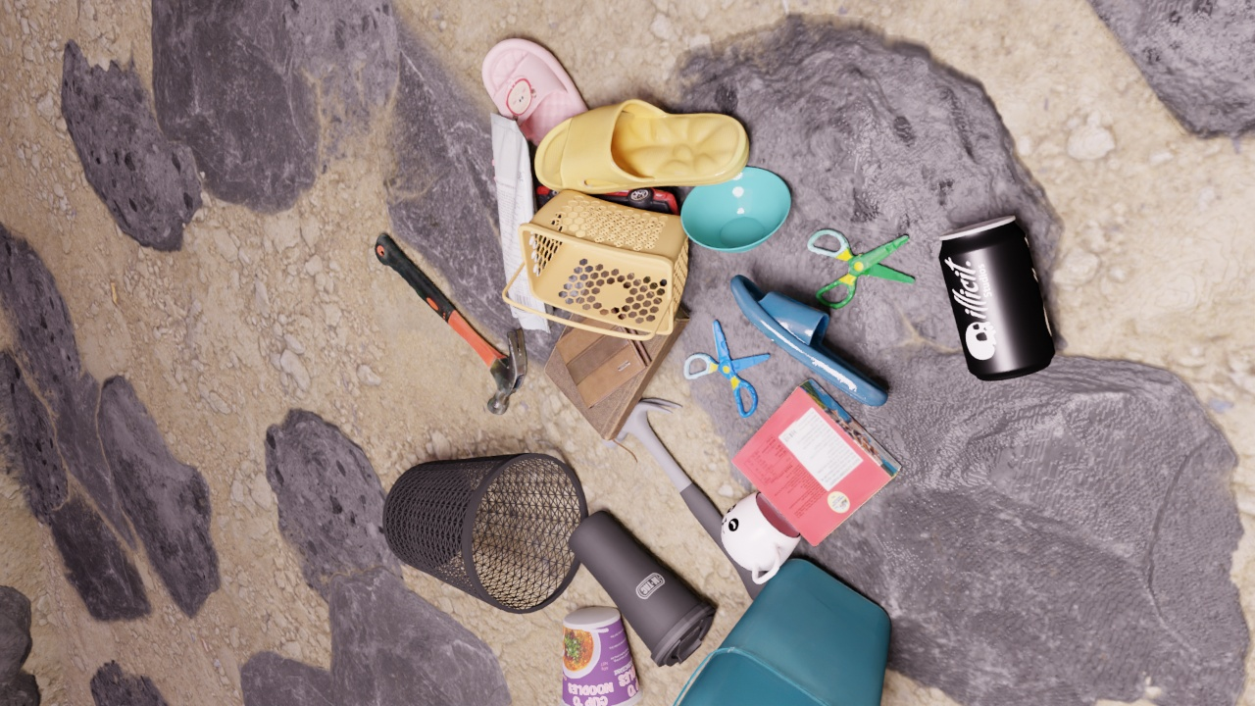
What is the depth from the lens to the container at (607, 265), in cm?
102.8
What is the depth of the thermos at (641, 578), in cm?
122.4
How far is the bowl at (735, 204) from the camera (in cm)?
100.9
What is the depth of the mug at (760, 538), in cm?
107.6
